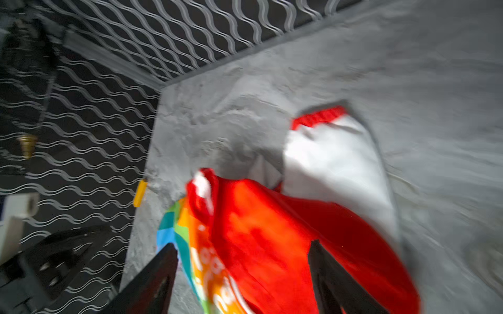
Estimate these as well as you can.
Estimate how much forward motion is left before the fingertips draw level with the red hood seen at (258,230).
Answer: roughly 10.4 cm
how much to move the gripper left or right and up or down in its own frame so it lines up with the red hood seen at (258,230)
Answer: right by 2.4 cm and down by 10.6 cm
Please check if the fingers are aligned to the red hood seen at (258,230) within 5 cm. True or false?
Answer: false
